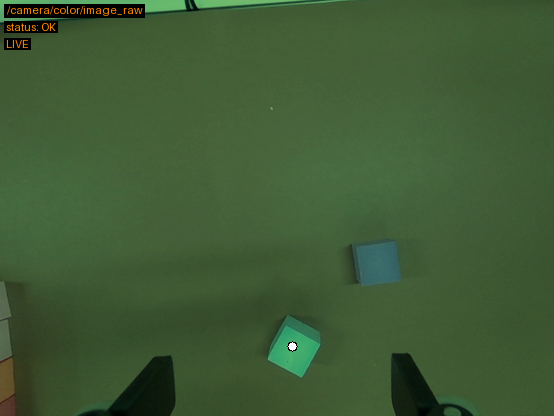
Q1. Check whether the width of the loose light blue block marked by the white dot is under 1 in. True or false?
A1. False.

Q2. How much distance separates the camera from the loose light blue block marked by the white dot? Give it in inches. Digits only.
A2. 21.7

